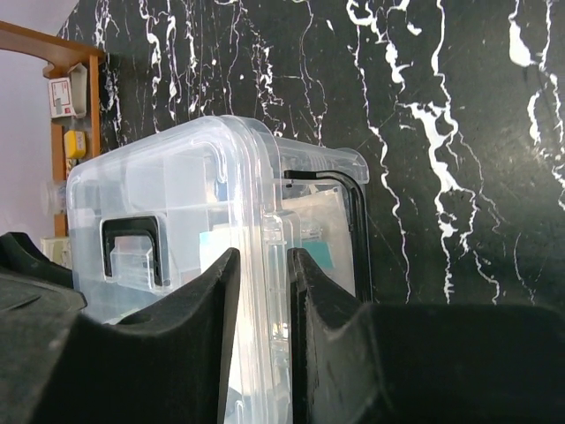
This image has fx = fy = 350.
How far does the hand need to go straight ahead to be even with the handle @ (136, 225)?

0.047 m

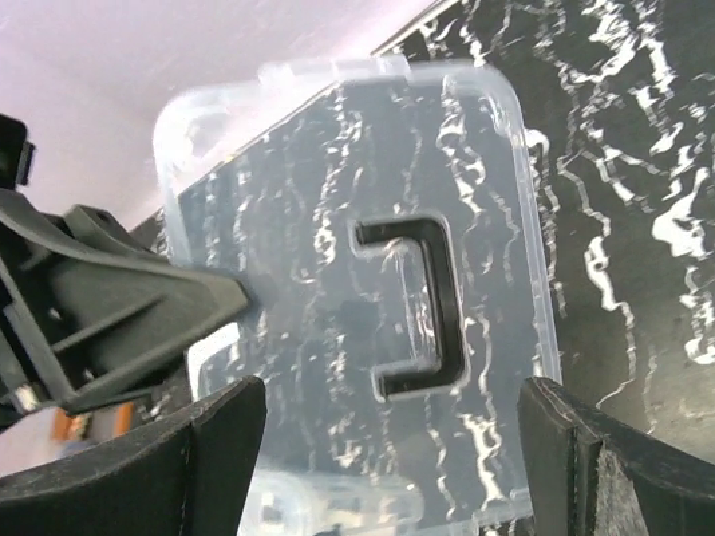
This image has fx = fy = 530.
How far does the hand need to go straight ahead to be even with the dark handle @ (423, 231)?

0.104 m

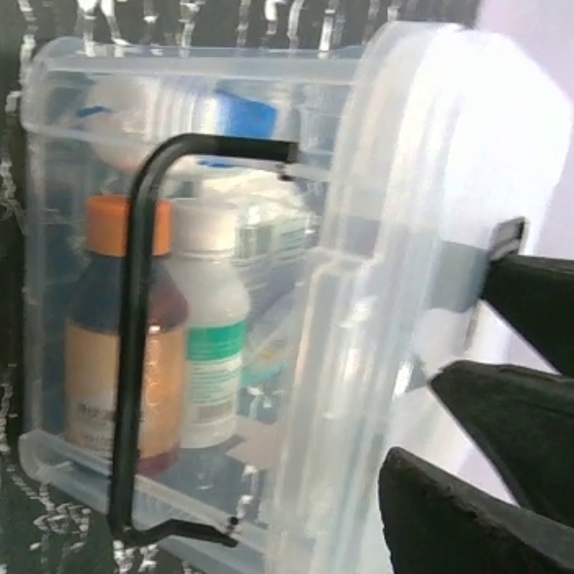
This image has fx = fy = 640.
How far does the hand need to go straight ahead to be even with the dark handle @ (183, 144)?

0.048 m

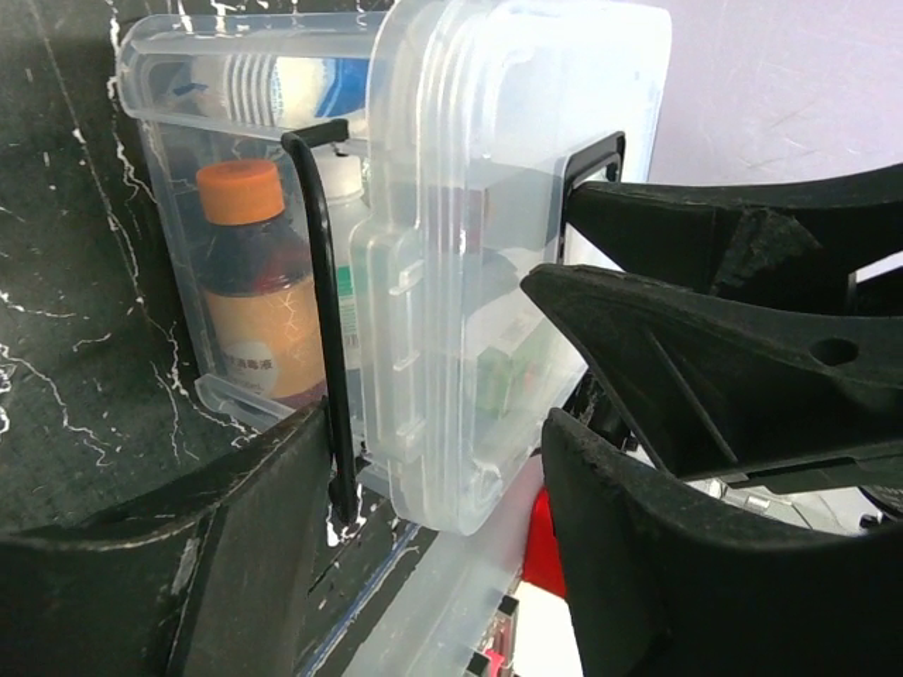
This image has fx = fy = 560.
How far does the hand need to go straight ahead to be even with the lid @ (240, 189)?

0.076 m

